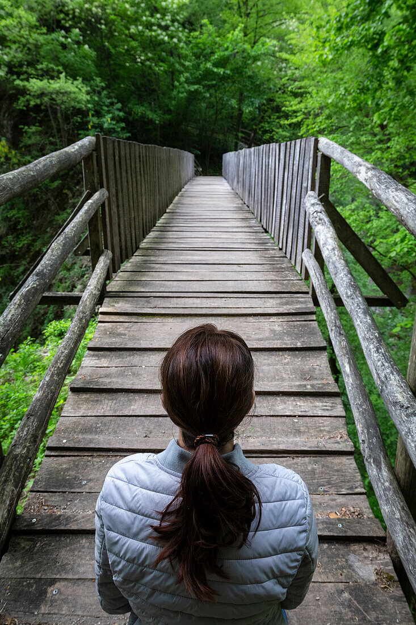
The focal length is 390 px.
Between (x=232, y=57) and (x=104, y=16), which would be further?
(x=232, y=57)

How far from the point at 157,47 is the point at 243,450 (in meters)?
18.6

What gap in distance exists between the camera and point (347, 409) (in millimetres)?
5941

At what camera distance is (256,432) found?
2273 mm

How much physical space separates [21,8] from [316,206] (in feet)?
40.0

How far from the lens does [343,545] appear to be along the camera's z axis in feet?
5.74

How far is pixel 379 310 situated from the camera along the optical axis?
8766mm

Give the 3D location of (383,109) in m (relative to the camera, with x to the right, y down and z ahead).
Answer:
(2.90, -3.36, 6.42)

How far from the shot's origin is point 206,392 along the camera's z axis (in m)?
0.83

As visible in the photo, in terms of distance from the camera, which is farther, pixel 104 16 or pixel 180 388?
pixel 104 16

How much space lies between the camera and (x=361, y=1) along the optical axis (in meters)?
5.37

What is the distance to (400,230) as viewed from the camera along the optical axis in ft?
19.6

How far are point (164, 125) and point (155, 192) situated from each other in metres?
16.8

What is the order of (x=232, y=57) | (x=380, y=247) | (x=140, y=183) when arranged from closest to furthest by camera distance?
1. (x=140, y=183)
2. (x=380, y=247)
3. (x=232, y=57)

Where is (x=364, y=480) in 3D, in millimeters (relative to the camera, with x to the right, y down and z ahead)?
(1936, 2073, 4789)

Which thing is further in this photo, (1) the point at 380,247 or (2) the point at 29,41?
(2) the point at 29,41

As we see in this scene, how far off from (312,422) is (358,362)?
4.11m

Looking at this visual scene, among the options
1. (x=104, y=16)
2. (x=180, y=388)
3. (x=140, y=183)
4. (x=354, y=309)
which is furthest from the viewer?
(x=104, y=16)

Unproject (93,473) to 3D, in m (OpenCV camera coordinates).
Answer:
(-0.60, 0.85, 2.05)

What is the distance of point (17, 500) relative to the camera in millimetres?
1775

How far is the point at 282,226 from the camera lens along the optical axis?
493 cm

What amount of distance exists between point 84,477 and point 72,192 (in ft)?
42.5

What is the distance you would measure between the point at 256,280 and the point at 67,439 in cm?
253
